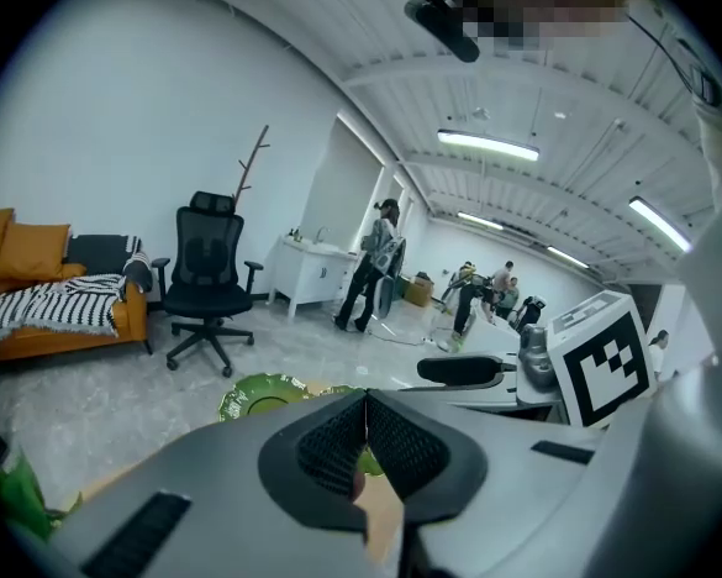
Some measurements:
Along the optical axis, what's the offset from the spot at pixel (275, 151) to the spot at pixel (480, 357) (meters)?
-1.38 m
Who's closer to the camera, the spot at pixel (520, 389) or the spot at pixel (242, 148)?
the spot at pixel (520, 389)
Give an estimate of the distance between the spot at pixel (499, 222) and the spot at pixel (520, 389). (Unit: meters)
5.53 m
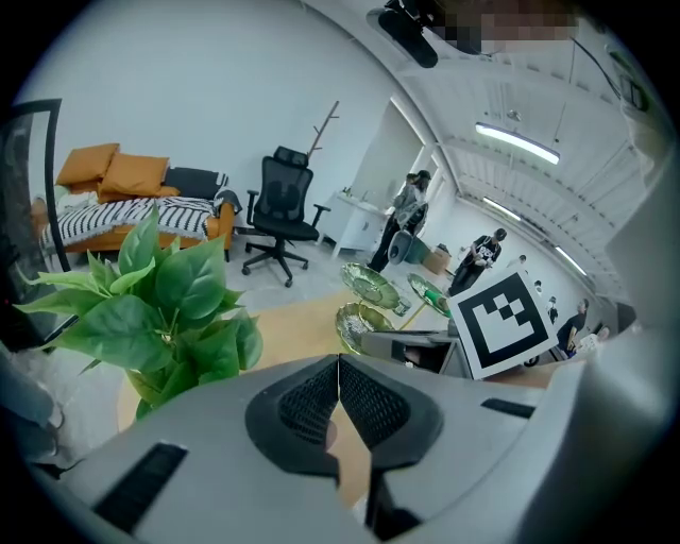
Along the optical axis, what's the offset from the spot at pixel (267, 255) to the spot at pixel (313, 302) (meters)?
-0.76 m
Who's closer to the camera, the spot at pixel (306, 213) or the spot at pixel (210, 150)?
the spot at pixel (210, 150)
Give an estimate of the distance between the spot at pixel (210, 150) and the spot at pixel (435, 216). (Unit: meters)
5.35 m
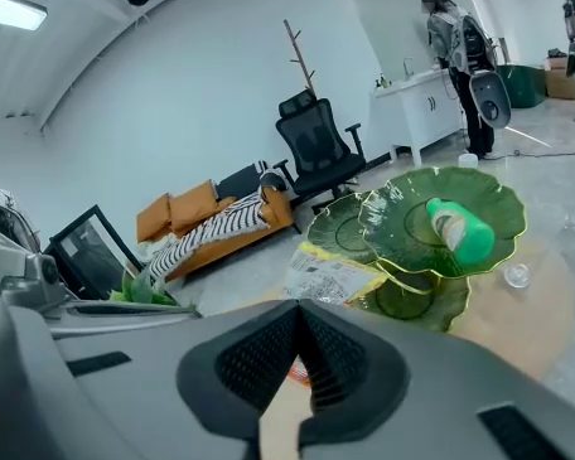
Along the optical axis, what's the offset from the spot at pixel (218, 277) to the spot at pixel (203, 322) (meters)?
-1.63 m
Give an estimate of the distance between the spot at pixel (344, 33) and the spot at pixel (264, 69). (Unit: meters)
0.95 m
